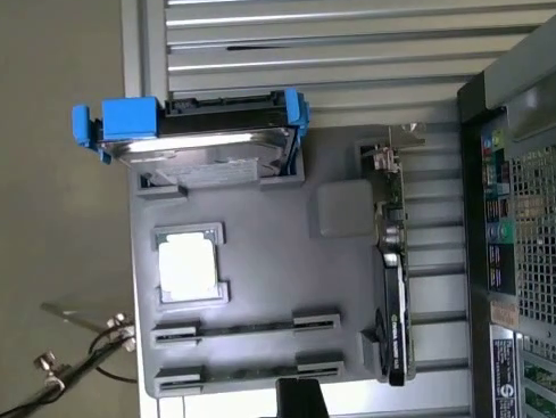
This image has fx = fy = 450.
Pick the nearer of the hard drive seen at (208,146) and the grey parts tray seen at (264,277). Use a full sentence.
Answer: Between the hard drive seen at (208,146) and the grey parts tray seen at (264,277), the one closer to the camera is the hard drive.
Which one is more distant from the lens: the expansion card seen at (391,301) or the slatted tabletop seen at (298,15)? Use a full sentence.
Answer: Depth comparison of the expansion card seen at (391,301) and the slatted tabletop seen at (298,15): the farther is the slatted tabletop.
How much distance separates the camera from the surface at (331,189)? No need to be exact. Use a full sentence.
Answer: Seen from the camera, the surface at (331,189) lies at a depth of 230 millimetres.
